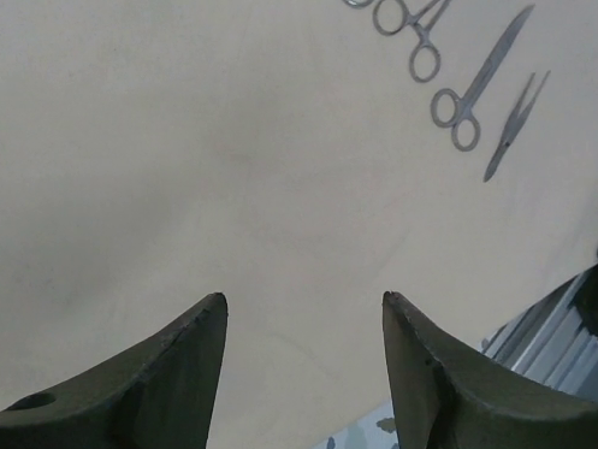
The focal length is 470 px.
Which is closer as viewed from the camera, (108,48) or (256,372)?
(108,48)

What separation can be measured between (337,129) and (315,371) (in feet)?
0.52

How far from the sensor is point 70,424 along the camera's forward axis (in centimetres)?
5.9

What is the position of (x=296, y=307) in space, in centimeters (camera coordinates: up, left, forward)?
(-5.2, 0.1, 29.6)

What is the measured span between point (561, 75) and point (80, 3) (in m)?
0.37

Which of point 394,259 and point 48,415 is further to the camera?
point 394,259

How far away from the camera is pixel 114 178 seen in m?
0.24

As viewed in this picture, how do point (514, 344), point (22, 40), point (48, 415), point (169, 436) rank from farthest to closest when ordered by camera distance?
point (514, 344) → point (22, 40) → point (169, 436) → point (48, 415)

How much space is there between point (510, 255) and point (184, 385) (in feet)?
1.11

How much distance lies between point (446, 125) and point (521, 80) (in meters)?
0.09

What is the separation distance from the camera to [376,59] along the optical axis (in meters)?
0.30

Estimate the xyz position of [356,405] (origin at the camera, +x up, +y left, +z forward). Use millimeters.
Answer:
(-125, -40, 324)

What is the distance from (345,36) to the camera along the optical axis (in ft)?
0.96

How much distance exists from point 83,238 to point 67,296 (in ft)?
0.10

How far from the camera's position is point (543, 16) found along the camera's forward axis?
36.9 cm

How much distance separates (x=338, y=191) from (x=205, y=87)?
0.10 meters

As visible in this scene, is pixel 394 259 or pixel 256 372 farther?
pixel 394 259

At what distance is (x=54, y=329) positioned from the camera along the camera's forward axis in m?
0.24

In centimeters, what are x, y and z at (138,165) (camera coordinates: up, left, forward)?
(3.1, 8.3, 24.9)

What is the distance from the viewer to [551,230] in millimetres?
398

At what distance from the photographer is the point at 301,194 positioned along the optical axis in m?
0.29

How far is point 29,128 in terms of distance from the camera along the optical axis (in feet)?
0.75

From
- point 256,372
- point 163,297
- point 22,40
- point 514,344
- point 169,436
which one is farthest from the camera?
point 514,344
